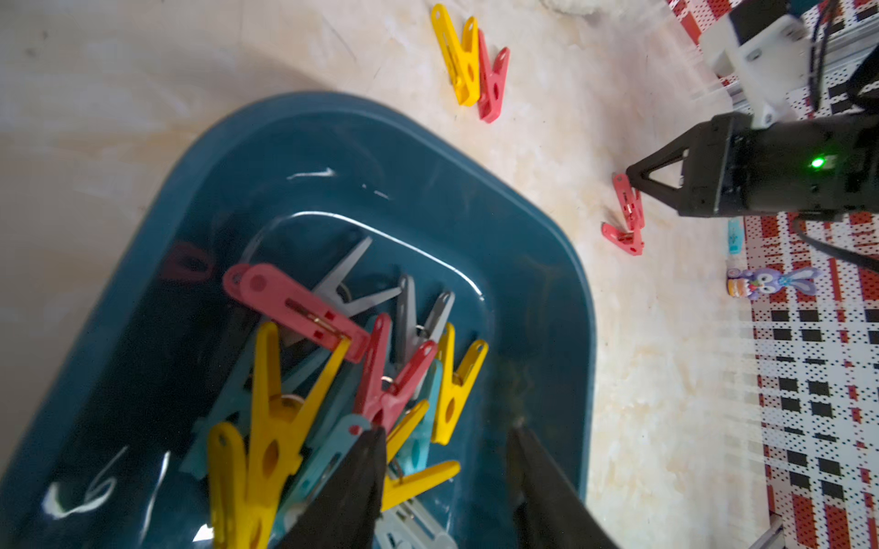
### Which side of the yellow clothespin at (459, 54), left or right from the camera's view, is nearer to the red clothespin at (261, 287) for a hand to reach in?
left

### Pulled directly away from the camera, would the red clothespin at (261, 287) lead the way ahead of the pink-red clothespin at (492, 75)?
no

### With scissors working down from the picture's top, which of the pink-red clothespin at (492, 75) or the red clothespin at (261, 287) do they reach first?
the pink-red clothespin

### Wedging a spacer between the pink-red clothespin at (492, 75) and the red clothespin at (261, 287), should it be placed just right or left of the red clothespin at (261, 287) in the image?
right

